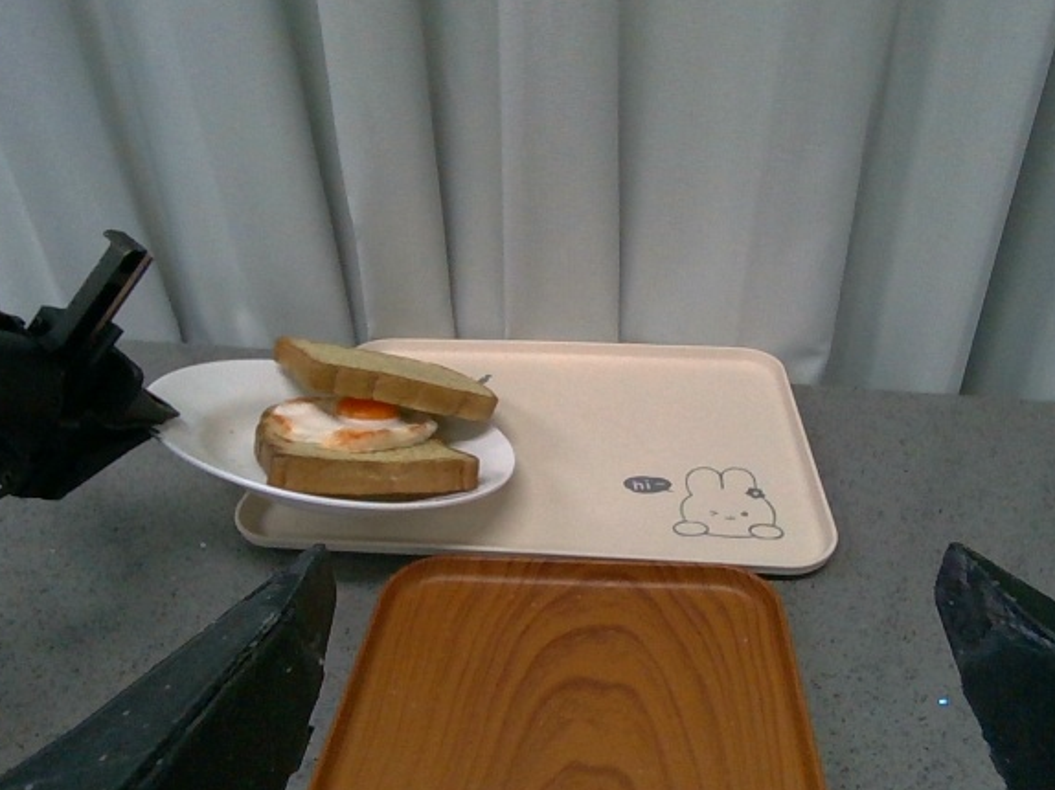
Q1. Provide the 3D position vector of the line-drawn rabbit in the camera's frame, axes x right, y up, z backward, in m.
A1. (0.109, -0.071, -0.485)

